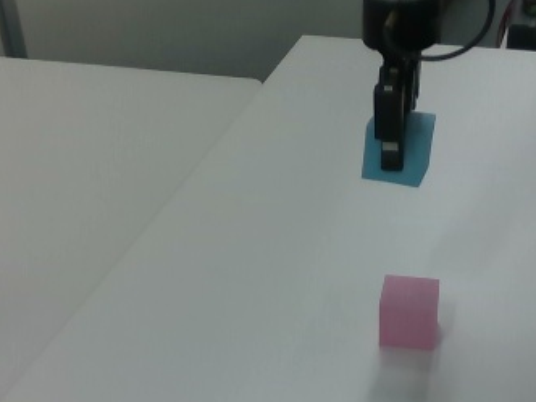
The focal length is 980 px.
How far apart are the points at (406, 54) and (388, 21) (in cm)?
3.6
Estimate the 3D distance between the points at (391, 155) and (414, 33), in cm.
12.7
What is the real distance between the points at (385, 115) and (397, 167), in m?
0.07
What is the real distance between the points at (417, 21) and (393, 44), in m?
0.03
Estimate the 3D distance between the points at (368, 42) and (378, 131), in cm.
8.6
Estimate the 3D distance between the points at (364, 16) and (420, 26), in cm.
5.7
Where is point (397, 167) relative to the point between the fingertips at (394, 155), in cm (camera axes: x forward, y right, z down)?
-3.0, -0.1, 1.6
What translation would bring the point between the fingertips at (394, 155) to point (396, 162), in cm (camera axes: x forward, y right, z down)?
-3.4, -0.4, 1.2
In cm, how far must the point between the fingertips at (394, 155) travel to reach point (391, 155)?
4.4
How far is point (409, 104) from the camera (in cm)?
98.1
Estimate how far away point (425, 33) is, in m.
0.94
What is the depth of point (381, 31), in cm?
94.4
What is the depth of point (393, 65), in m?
0.96
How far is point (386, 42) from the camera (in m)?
0.95
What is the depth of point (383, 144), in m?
1.00
